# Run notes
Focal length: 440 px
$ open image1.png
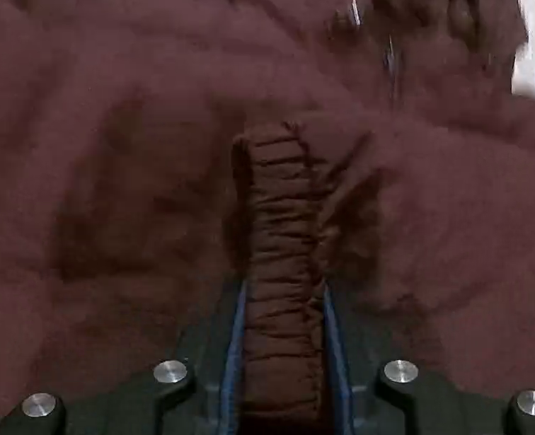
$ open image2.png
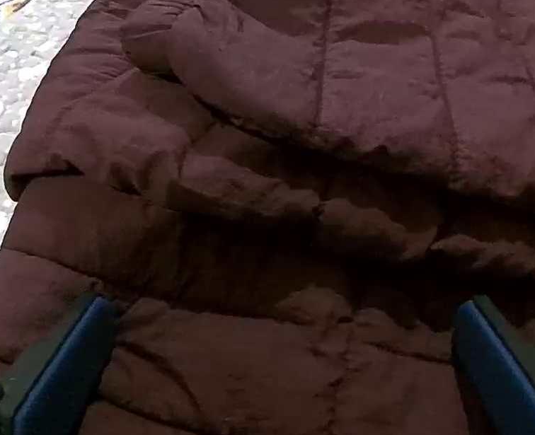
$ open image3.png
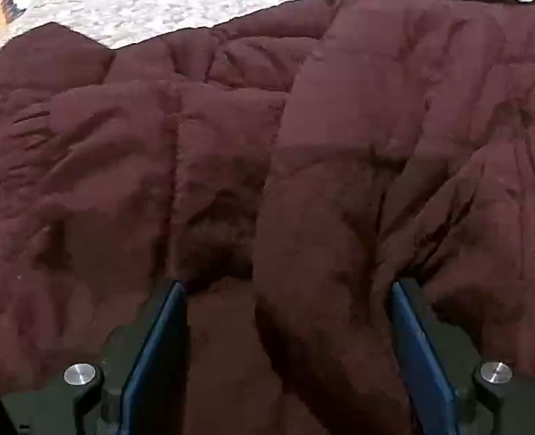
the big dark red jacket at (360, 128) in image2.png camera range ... 114 millimeters
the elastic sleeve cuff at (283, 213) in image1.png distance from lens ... 122 millimeters
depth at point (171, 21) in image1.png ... 197 millimeters
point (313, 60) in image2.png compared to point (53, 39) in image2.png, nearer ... point (313, 60) in image2.png
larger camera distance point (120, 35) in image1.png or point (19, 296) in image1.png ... point (120, 35) in image1.png
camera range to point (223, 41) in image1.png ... 199 millimeters
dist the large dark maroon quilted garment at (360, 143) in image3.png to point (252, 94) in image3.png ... 54 millimeters
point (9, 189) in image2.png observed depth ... 120 millimeters
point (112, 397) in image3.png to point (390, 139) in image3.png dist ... 99 millimeters
